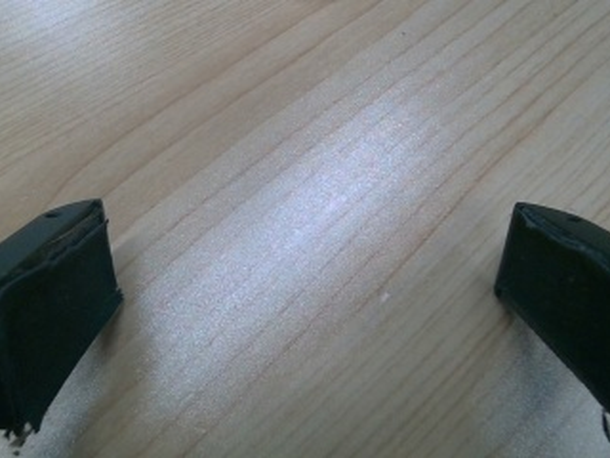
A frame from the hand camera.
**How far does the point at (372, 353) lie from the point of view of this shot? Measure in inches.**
Roughly 3.9 inches.

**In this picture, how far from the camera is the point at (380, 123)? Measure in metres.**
Roughly 0.121 metres.

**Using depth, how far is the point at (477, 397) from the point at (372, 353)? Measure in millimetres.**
Roughly 25 millimetres.

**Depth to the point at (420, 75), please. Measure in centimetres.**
Roughly 12.9 centimetres.

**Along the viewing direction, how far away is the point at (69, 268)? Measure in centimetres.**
Roughly 6.8 centimetres.

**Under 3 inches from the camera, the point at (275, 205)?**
No.

